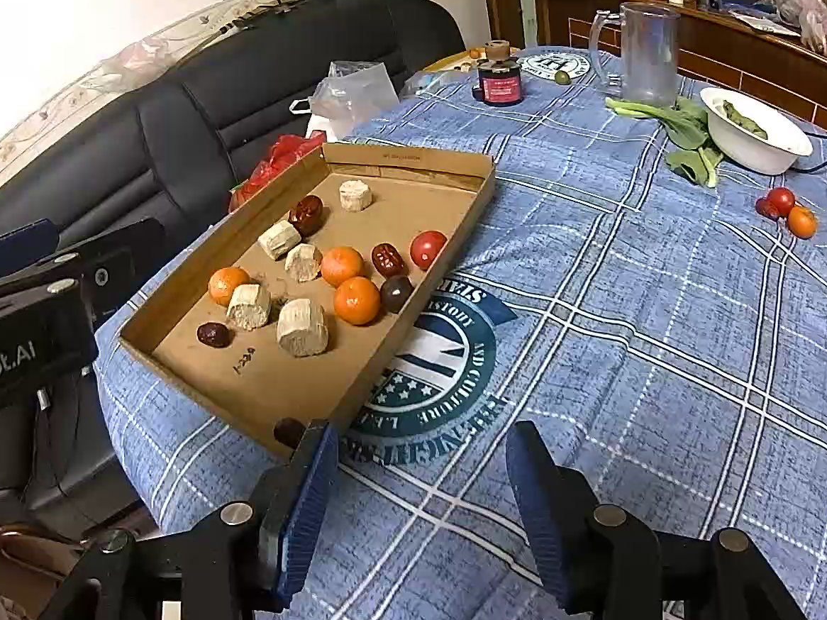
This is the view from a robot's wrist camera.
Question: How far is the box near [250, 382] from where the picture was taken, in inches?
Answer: about 11.5 in

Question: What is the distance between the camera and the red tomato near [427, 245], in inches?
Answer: about 12.8 in

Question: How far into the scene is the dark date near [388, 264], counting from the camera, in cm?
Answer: about 33.0 cm

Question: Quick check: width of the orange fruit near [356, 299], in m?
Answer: about 0.033 m

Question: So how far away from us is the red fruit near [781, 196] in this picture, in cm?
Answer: about 31.0 cm

